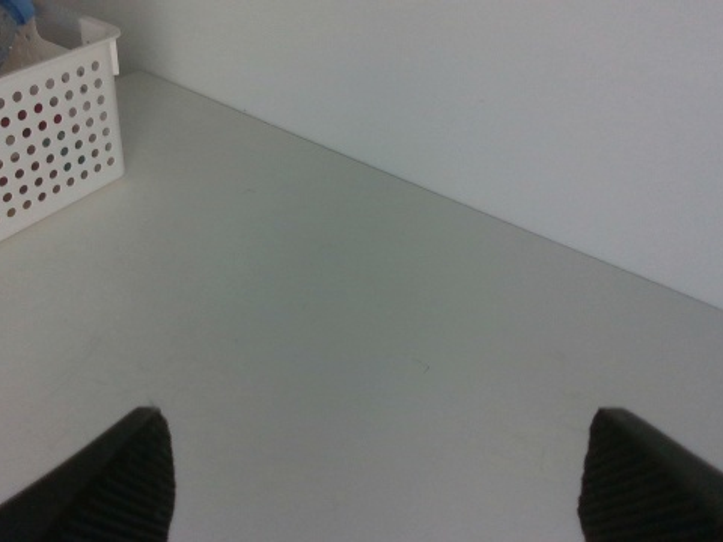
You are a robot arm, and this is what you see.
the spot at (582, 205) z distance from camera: 60 centimetres.
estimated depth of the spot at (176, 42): 80 centimetres.
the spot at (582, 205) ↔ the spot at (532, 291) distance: 9 centimetres.
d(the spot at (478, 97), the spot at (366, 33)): 12 centimetres.
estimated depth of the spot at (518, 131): 60 centimetres.
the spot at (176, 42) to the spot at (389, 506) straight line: 61 centimetres.
